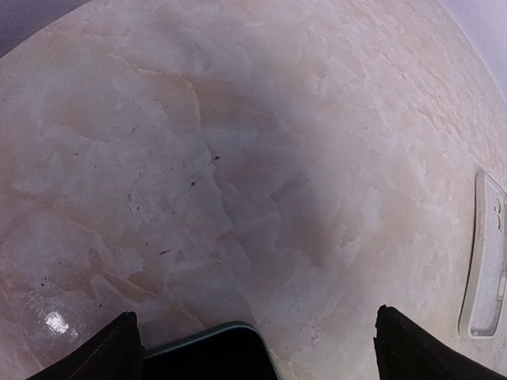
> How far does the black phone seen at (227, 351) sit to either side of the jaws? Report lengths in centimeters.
left 1.2 centimeters
